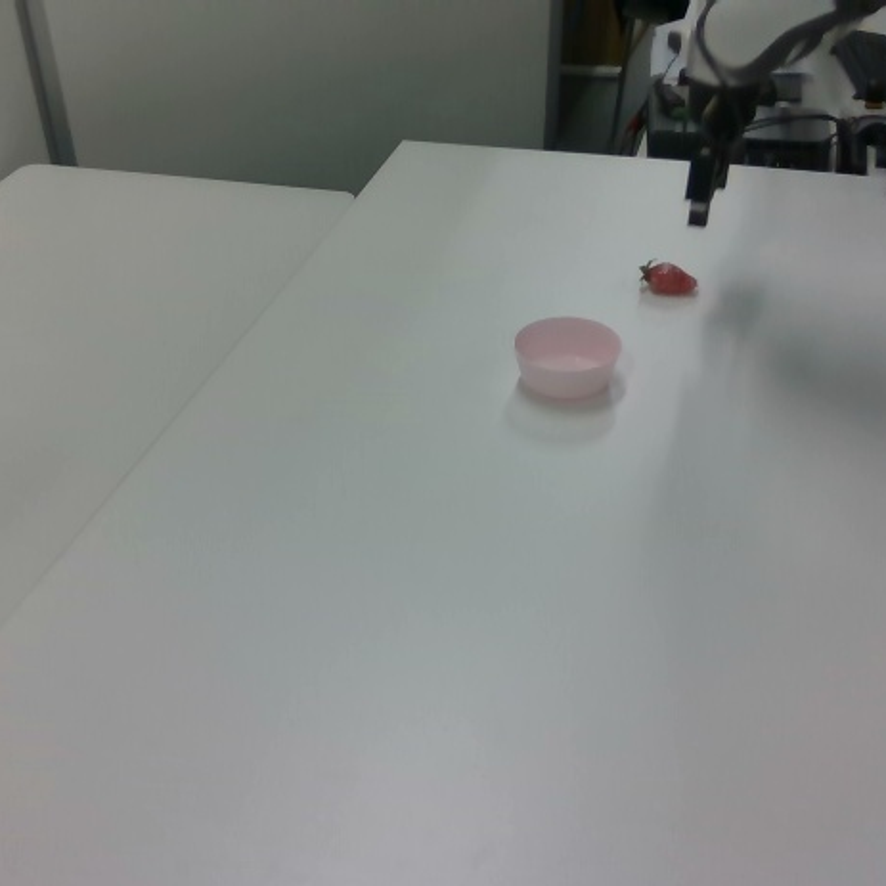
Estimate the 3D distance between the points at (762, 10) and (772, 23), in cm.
1.5
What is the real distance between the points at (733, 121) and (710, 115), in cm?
2.6
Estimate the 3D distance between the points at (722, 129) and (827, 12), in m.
0.254
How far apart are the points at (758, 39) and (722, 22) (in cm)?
4.0
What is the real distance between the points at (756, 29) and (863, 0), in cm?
9.9
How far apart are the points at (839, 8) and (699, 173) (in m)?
0.283
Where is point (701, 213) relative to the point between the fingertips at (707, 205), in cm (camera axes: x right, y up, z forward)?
-2.3, -2.0, -5.2
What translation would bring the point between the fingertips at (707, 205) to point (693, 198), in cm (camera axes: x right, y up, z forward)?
-4.0, -0.8, -7.8
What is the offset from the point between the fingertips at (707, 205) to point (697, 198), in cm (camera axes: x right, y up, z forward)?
-3.7, -0.9, -8.0
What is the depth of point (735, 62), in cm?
111.9
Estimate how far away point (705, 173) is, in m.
1.297
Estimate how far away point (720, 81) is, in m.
1.252
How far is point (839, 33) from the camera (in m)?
1.140
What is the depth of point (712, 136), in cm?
130.1
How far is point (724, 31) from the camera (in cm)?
110.9
